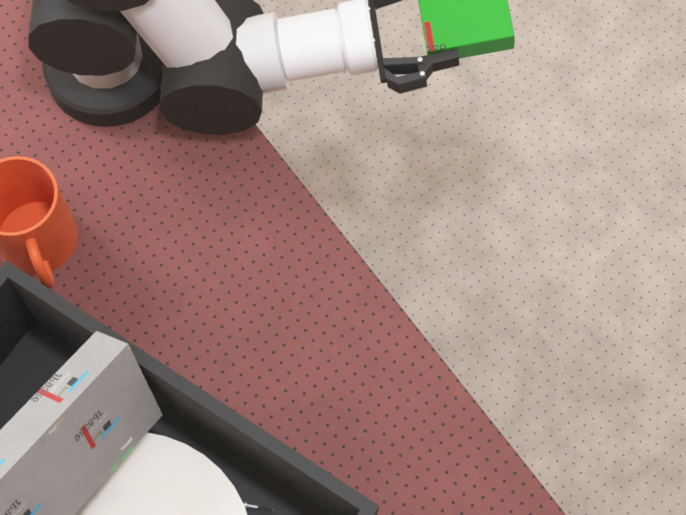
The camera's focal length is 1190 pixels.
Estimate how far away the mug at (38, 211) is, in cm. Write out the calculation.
Real span ≈ 11.1 cm
Opposite edges: (38, 162), (38, 277)
Span in the image = 277 - 162 = 115 px
Depth = focal length · real span / span in the image = 1190 · 11.1 / 115 = 114.9 cm
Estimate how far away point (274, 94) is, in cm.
209.7
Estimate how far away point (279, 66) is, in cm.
116.7
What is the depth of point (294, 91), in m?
2.10
